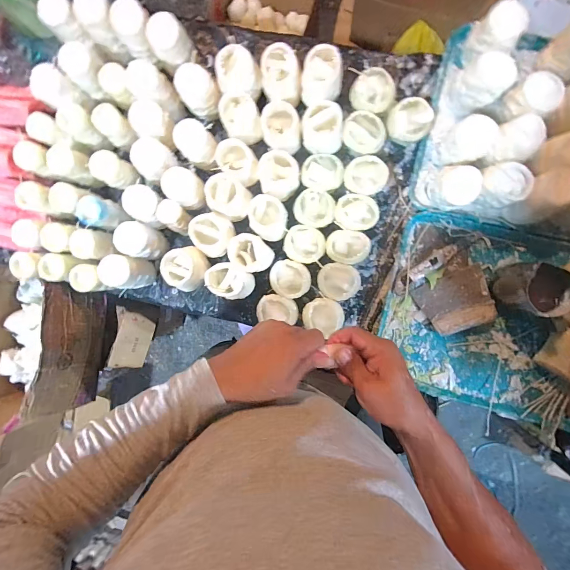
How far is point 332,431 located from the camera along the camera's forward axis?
31.6 cm

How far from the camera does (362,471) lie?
28.9 cm

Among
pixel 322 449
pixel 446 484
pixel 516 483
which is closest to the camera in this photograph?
pixel 322 449

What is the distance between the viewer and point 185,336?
136.3 cm

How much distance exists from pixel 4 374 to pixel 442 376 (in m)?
1.09

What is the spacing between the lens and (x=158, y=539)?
0.20 m

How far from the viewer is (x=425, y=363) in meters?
0.63

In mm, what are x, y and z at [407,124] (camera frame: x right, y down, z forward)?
(219, -288, 558)

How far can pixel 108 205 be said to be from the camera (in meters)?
0.59

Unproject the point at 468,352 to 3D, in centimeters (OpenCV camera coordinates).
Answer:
(36.3, 13.3, 61.7)

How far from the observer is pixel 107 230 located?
1.951 feet

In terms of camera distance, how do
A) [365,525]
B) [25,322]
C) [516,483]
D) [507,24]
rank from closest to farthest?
1. [365,525]
2. [507,24]
3. [25,322]
4. [516,483]

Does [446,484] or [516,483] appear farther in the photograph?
[516,483]

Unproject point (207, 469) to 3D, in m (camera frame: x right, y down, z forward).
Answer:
(-0.069, 0.165, 0.278)

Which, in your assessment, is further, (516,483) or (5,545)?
(516,483)

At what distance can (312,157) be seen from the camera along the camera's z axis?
57.8cm

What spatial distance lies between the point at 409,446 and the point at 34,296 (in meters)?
0.98

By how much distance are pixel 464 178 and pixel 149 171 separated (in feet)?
1.80

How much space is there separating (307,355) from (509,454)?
55.31 inches

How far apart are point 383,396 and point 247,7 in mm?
1387

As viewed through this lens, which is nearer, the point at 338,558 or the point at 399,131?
the point at 338,558

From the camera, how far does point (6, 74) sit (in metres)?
0.61

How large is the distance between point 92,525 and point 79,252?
439 millimetres
